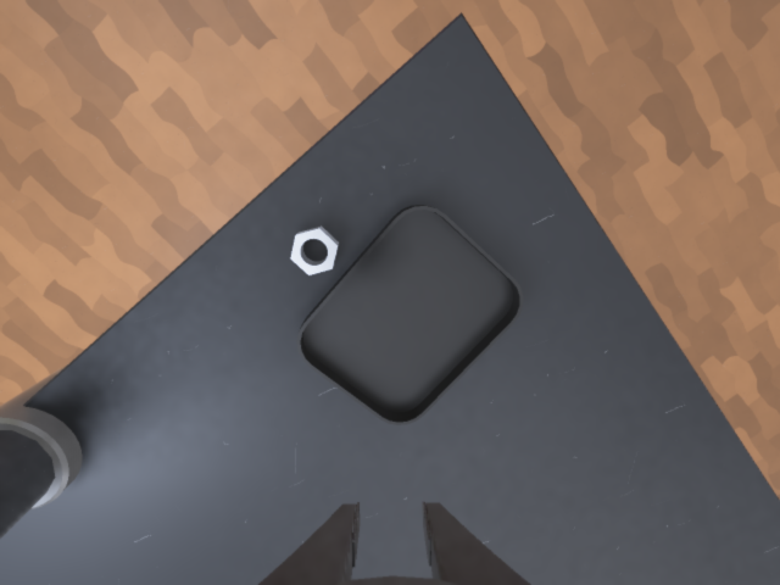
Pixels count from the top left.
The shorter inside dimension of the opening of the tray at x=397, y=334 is 12 cm.
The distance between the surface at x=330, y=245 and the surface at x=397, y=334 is 10 cm.
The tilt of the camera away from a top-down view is 16 degrees.
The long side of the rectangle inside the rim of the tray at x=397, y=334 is 16 cm.
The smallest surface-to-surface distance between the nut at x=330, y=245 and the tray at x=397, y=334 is 1 cm.
